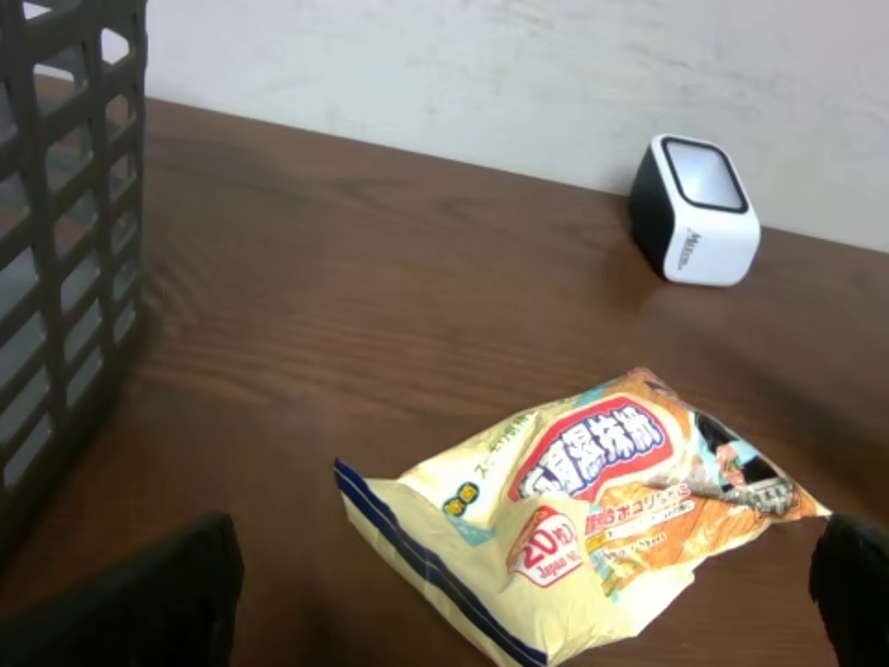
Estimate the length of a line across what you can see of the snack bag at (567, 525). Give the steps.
Real size ≈ 17.3 cm
Edges: (404, 576), (770, 462)
Size in the image = √((770 − 404)² + (576 − 462)²) = 383 px
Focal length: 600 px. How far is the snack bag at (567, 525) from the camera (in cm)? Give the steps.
Distance from the camera = focal length × real size ÷ size in the image = 600 × 17.3 ÷ 383 = 27.1 cm
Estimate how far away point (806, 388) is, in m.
0.45
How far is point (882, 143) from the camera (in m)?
0.63
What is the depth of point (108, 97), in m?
0.20
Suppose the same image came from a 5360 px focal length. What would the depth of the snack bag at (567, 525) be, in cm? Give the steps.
Distance from the camera = focal length × real size ÷ size in the image = 5360 × 17.3 ÷ 383 = 242.1 cm
